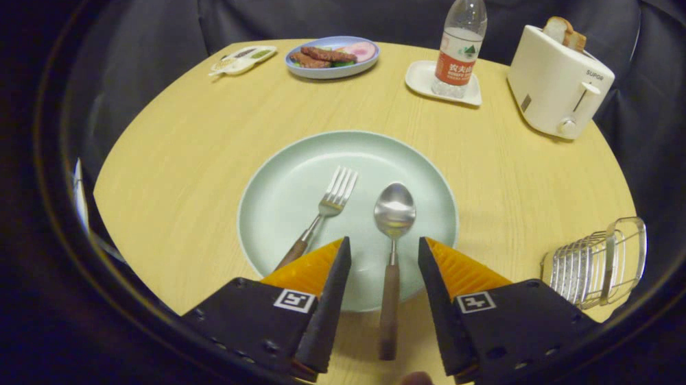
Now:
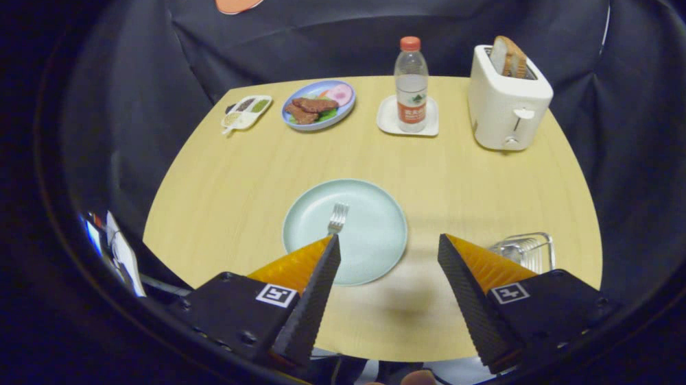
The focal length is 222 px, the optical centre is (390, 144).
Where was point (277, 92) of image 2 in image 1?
[284, 45]
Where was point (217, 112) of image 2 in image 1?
[211, 60]
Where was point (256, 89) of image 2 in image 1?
[261, 43]
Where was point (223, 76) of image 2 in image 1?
[229, 30]
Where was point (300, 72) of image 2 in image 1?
[315, 33]
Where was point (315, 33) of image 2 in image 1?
out of view
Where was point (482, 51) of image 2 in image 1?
[534, 28]
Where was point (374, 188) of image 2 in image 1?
[403, 149]
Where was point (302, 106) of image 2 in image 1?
[313, 53]
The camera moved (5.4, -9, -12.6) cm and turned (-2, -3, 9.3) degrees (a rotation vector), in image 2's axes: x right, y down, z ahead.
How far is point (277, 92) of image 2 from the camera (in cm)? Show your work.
Match in image 1: (284, 45)
Lens distortion: too large to triangulate
Depth ≈ 66.4 cm
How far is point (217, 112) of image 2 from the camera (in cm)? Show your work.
Match in image 1: (211, 60)
Lens distortion: too large to triangulate
Depth ≈ 63.8 cm
